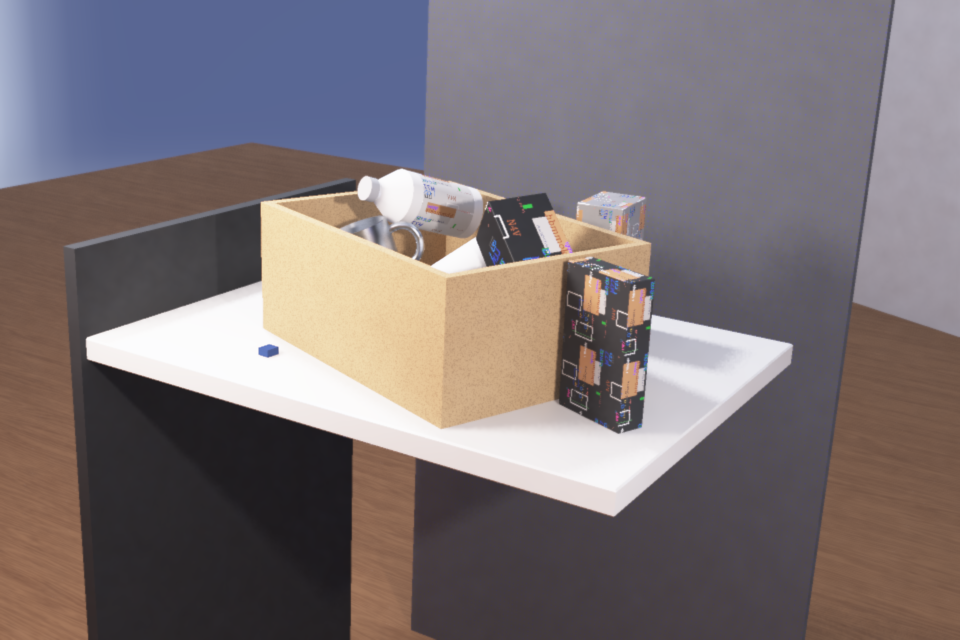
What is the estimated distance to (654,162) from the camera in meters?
1.958

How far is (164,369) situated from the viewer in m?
1.500

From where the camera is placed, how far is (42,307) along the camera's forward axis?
171.33 inches

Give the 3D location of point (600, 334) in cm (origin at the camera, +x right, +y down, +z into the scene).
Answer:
(13.0, 1.6, 133.6)

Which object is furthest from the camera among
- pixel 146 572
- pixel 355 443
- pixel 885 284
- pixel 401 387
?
pixel 885 284

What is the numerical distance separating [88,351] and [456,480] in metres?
0.922

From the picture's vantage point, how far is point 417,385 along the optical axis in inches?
53.25

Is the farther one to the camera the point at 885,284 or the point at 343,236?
the point at 885,284

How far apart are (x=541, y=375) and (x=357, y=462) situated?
189.3 cm

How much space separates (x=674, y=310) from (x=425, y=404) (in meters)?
0.764

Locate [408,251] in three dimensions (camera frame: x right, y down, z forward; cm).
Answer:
(-10.0, -9.6, 172.6)

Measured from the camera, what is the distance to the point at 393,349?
138.0cm

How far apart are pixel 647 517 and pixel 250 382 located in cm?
92.3

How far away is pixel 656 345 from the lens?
5.345 ft

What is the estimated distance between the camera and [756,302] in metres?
1.926

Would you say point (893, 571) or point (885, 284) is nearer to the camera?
point (893, 571)

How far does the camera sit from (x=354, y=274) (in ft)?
4.663
